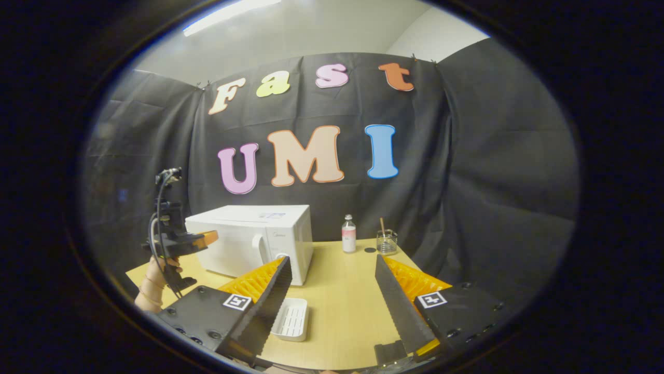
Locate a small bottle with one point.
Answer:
(349, 241)

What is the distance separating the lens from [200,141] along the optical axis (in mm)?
787

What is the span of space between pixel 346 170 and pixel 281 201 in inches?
14.34

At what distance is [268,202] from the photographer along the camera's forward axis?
80.9 centimetres

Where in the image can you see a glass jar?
(387, 242)

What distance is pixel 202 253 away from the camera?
1.413 feet

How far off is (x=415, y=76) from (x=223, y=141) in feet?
4.099

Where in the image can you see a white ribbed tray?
(292, 318)

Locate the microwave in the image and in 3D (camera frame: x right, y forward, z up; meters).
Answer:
(249,236), at (-0.242, 0.414, -0.148)

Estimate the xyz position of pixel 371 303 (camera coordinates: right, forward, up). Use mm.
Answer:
(104, 358, -357)

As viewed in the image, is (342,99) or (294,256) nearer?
(294,256)

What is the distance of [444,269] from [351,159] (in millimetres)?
929

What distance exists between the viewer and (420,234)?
849mm

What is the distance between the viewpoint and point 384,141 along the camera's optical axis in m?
0.758

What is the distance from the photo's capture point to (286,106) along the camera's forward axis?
0.761m

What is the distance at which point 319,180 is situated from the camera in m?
0.790

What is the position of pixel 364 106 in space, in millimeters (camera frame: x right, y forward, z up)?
(157, 743, 487)

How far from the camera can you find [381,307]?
0.334 metres

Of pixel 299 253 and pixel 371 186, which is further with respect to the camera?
pixel 371 186

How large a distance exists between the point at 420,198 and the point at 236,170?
1.012m
